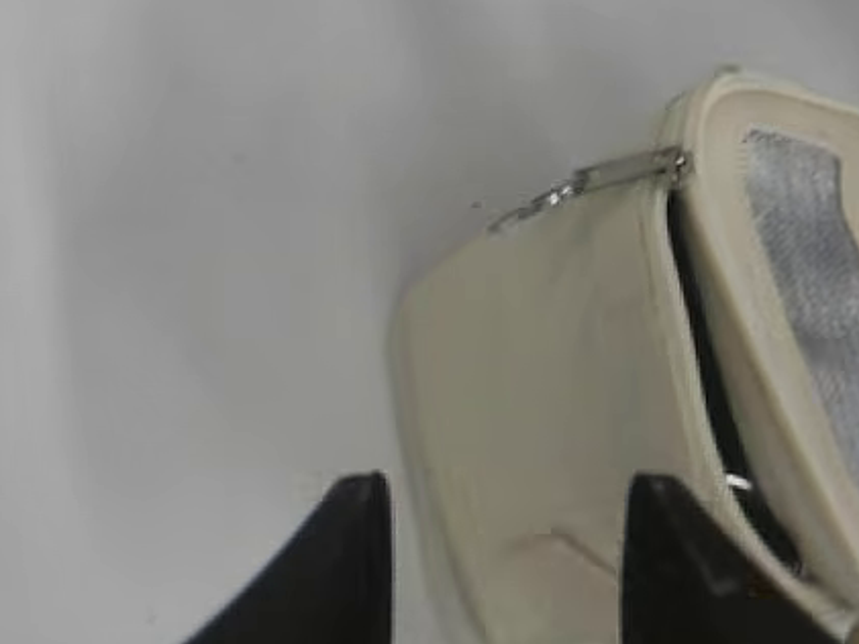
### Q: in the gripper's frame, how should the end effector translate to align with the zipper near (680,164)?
Right 4.5 cm, up 1.2 cm

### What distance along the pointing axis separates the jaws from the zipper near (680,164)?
About 14.4 cm

